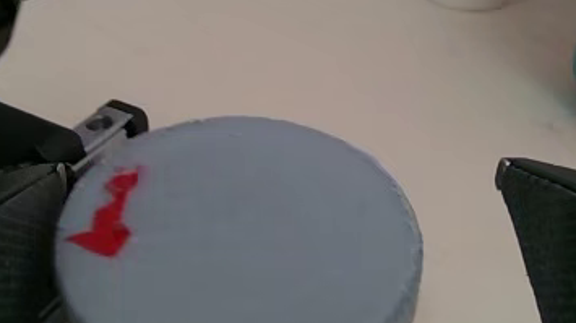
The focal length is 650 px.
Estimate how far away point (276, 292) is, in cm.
7.4
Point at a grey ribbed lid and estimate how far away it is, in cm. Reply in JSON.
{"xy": [258, 294], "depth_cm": 7.4}
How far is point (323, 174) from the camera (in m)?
0.090
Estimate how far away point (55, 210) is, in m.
0.094
